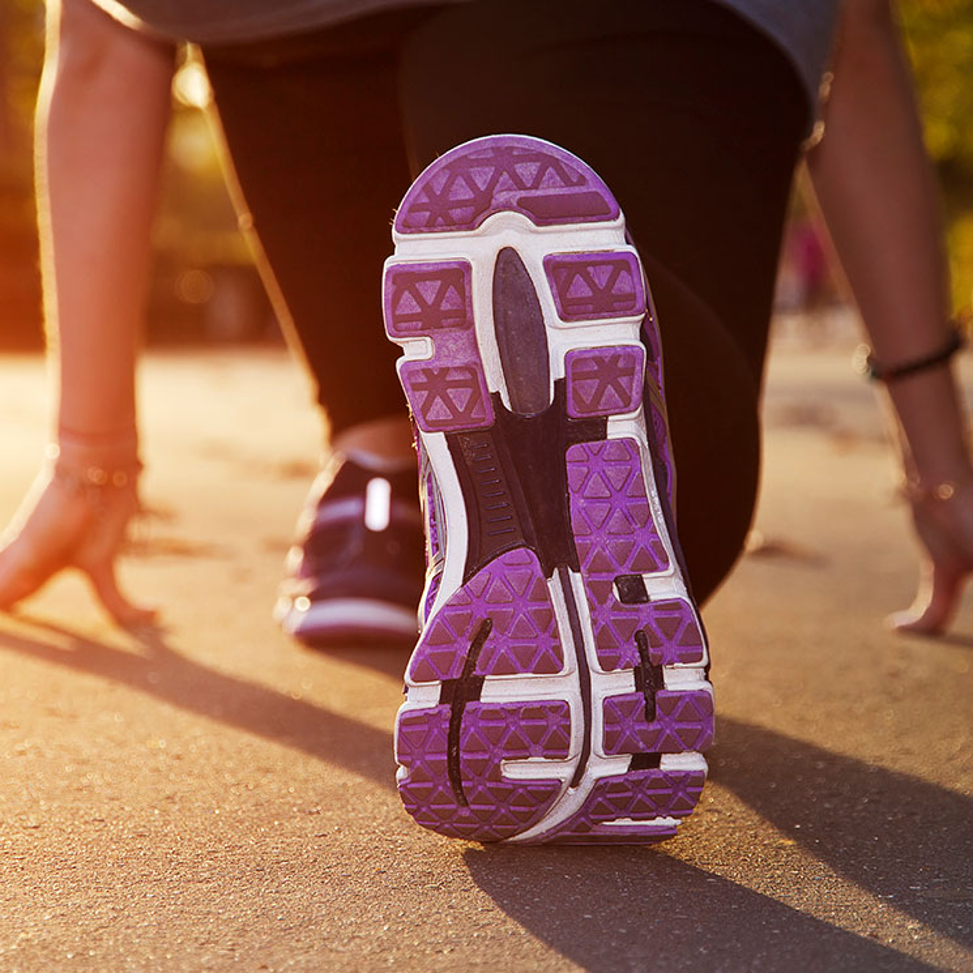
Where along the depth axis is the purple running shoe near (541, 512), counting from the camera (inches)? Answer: 35.2
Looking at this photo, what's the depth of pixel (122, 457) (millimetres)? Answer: 1330
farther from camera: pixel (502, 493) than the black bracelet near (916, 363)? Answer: No
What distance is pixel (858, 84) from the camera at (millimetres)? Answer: 1338
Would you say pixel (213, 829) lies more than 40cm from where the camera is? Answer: Yes
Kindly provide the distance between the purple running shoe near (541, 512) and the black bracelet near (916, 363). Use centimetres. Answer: 49.8
